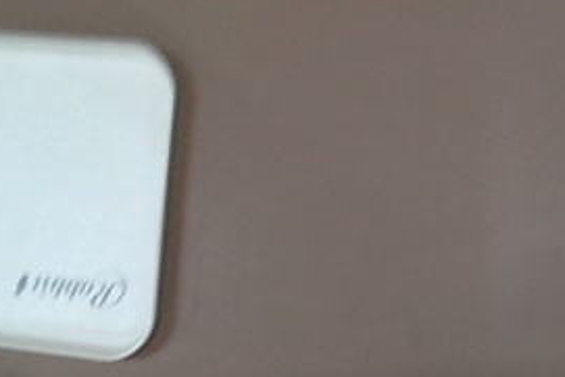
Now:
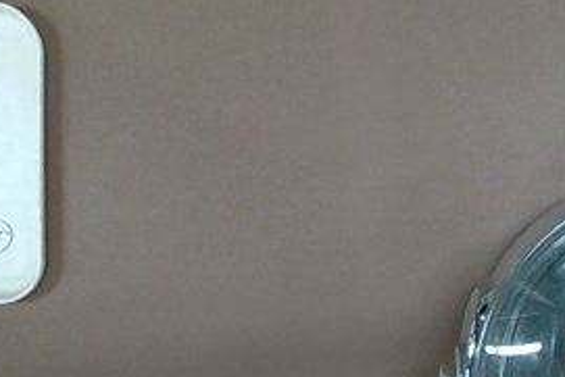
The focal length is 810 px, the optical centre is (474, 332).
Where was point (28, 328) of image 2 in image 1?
out of view
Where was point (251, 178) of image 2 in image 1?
[383, 237]
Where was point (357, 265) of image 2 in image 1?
[495, 339]
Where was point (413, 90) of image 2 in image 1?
out of view
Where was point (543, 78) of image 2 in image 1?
out of view
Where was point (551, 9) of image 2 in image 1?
out of view
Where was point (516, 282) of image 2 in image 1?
out of view
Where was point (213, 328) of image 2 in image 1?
out of view
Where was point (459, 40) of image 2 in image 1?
out of view
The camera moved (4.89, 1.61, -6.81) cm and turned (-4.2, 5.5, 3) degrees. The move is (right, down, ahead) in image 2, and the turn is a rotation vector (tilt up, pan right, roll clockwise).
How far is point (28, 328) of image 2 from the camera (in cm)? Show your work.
In image 1: out of view, so can't triangulate
Estimated depth ≈ 61.9 cm
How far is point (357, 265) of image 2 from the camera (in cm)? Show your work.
In image 1: (495, 339)
Lens distortion: small
Without the rotation = (495, 339) rotated by (4.2, -5.5, -3) degrees = (416, 280)
Shift in x = 416 − 357 = 59 px
Pixels from centre = 416 − 474 = -58 px
Depth = (focal length × move right − pixels from centre × move ahead) / shift = (810 × 4.89 − (-58) × (-6.81)) / 59 = (3960.9 − 394.98) / 59 = 3565.92 / 59 = 60.4 cm
